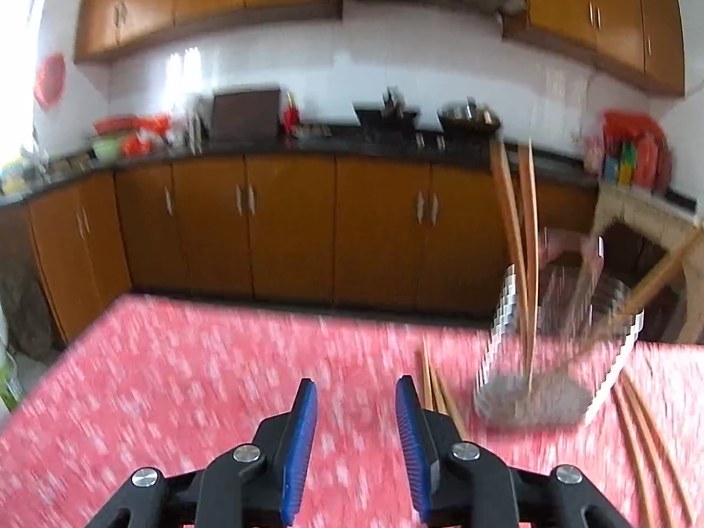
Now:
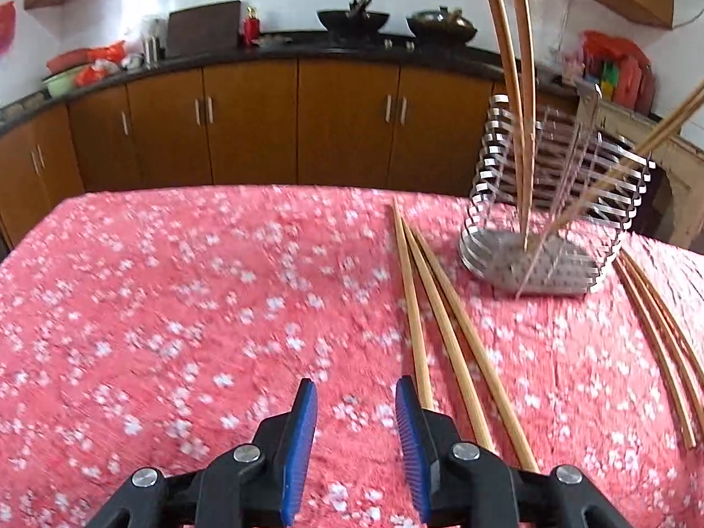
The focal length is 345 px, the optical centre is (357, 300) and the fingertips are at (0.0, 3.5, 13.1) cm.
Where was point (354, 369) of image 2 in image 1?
[385, 500]
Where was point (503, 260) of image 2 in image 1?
[509, 404]
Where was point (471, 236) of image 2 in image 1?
[484, 379]
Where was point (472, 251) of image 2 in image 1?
[484, 396]
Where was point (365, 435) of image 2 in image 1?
out of view
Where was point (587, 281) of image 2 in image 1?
[581, 410]
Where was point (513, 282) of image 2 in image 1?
[515, 419]
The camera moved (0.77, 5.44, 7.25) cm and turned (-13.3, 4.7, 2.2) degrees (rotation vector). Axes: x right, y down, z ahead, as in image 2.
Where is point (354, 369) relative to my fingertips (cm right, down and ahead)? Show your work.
Match in image 1: (385, 500)
Lens distortion: too large to triangulate
Estimated depth ≈ 18.7 cm
Right of the camera = (x − centre x) × depth / focal length = (354 − 357) × 18.7 / 345 = -0.2 cm
Down from the camera = (y − centre y) × depth / focal length = (369 − 300) × 18.7 / 345 = 3.7 cm
Offset = (right, down, depth) − fingertips = (-0.2, 3.7, 18.7) − (0.0, 3.5, 13.1) = (-0.2, 0.2, 5.6) cm
Would closing now pinch that exact spot? no
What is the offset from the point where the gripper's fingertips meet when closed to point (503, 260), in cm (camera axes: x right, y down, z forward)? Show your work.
Match in image 1: (509, 404)
Lens distortion: too large to triangulate
Estimated depth ≈ 26.1 cm
Right of the camera ≈ 11.9 cm
Down from the camera ≈ -3.3 cm
Offset = (right, down, depth) − fingertips = (11.9, -3.3, 26.1) − (0.0, 3.5, 13.1) = (11.9, -6.8, 13.0) cm
Would closing now pinch that exact spot? no
